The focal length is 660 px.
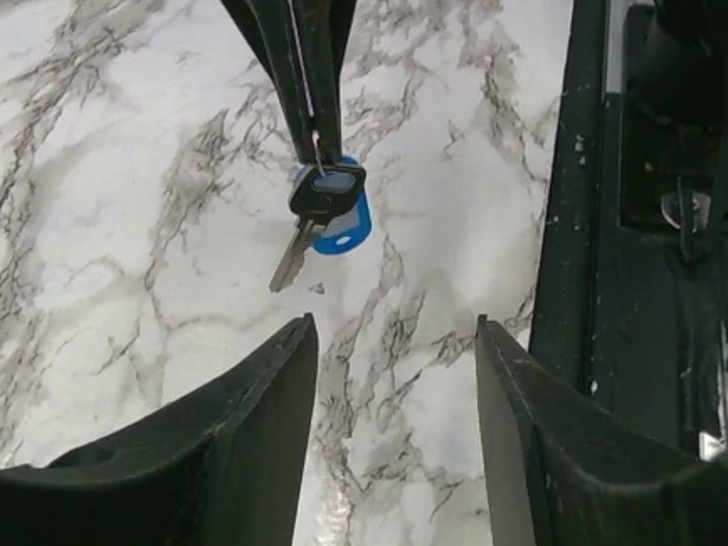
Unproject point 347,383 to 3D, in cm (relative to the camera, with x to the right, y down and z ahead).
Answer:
(-0.7, 5.1, 30.7)

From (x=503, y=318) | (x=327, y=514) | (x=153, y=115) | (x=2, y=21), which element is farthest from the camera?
(x=2, y=21)

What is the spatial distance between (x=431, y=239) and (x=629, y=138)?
5.35 inches

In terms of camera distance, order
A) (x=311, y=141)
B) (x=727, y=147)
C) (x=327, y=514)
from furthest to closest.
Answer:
(x=727, y=147) > (x=327, y=514) > (x=311, y=141)

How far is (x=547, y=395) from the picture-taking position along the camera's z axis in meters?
0.100

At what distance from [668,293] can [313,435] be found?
0.186m

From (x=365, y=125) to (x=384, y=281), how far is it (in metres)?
0.117

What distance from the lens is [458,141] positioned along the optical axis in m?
0.389

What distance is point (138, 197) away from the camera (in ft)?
1.264

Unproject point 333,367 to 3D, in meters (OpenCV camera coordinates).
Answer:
(-0.014, 0.044, 0.312)

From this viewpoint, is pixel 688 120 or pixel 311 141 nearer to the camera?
pixel 311 141

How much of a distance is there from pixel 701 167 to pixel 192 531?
0.362 meters

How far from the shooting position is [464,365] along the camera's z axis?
0.306 m

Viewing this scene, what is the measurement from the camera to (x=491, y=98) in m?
0.409

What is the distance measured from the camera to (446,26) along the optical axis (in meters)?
0.456

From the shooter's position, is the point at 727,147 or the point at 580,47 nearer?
the point at 727,147

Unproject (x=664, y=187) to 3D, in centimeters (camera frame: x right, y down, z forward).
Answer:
(16.6, -4.7, 34.9)

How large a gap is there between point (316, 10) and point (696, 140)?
27.9 centimetres

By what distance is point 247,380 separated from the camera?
10.9 cm

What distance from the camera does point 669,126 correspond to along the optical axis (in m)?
0.369

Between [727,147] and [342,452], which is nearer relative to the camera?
[342,452]

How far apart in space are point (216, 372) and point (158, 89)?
216 mm

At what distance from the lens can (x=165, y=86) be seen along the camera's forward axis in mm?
441
